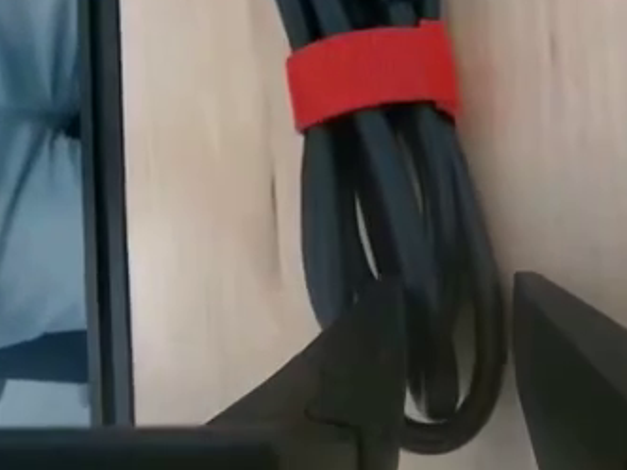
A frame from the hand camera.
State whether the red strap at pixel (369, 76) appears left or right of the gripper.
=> left
